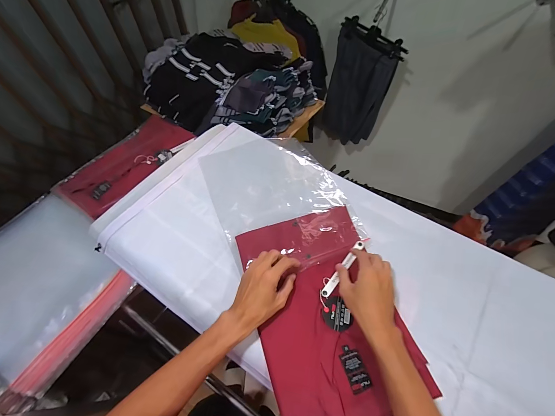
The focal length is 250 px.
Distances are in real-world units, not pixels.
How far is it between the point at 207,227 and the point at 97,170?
0.437 m

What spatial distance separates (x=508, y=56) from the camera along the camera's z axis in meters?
1.092

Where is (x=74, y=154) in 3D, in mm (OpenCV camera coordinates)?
(-1181, -313, 1479)

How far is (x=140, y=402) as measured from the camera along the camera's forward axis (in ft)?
1.117

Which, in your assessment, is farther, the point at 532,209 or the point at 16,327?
the point at 532,209

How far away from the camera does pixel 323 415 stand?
38.7 cm

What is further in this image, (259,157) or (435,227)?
(259,157)

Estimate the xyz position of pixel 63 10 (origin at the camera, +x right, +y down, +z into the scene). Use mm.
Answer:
(-937, -865, 1110)

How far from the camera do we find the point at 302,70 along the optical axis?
0.861 m

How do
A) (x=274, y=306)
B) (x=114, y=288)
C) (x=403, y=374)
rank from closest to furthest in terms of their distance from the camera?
(x=403, y=374)
(x=274, y=306)
(x=114, y=288)

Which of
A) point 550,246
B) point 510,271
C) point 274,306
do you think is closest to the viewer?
point 274,306

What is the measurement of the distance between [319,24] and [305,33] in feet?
0.484

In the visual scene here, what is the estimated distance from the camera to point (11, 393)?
1.588 ft

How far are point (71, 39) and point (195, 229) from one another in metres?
1.278

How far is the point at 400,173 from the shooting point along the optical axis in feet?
5.339

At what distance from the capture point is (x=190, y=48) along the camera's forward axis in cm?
90.1

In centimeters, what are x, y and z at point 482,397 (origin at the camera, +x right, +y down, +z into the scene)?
(33.0, 30.6, 41.0)

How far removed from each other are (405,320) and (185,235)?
0.478 metres

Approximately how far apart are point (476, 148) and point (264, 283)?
4.951 feet

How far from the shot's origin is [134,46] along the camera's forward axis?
1.394 metres

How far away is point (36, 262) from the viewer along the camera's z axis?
596mm

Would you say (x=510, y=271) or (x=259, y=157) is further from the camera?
(x=259, y=157)

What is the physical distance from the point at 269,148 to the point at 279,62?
0.461 metres
